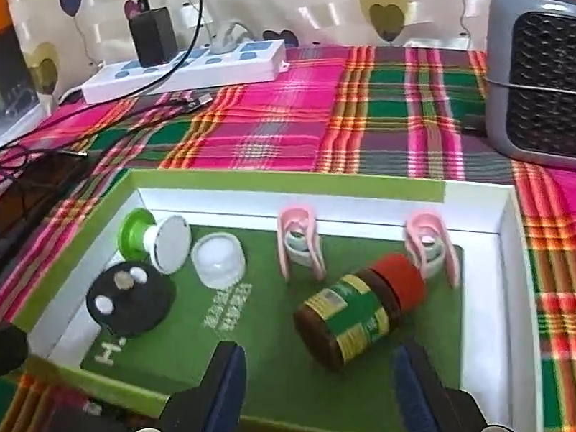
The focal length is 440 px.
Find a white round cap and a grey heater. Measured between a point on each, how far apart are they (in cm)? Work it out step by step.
White round cap: at (217, 254), depth: about 22.8 cm
Grey heater: at (569, 47), depth: about 22.4 cm
Gap across the image: about 24.5 cm
Depth gap = 22.8 - 22.4 = 0.4 cm
Total distance = sqrt(gap across the image^2 + depth gap^2) = sqrt(24.5^2 + 0.4^2) = 24.5 cm
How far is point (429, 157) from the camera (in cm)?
30.5
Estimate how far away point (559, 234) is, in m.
0.238
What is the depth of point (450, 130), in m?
0.337
